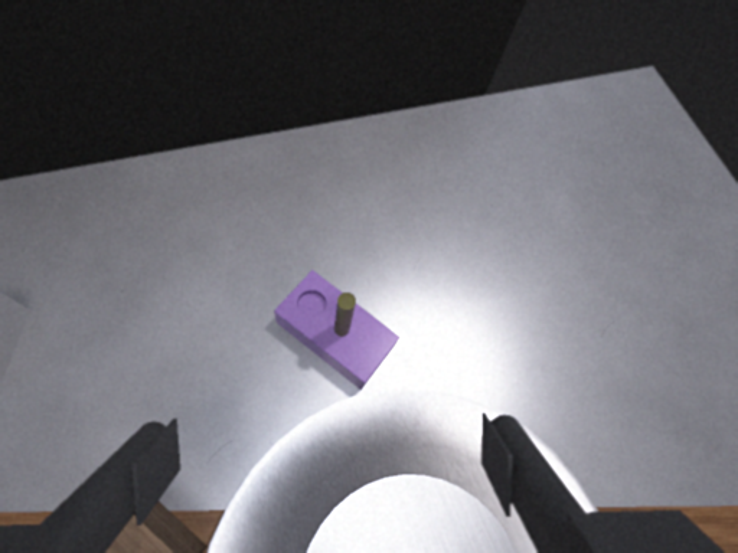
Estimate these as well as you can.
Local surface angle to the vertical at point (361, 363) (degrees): 90
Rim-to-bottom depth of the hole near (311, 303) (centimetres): 0.5
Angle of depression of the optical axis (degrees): 65
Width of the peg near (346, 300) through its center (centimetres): 0.9
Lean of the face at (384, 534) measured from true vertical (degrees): 90
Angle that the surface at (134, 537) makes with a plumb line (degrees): 90
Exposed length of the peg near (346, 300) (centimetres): 4.5
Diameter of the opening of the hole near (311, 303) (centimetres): 1.7
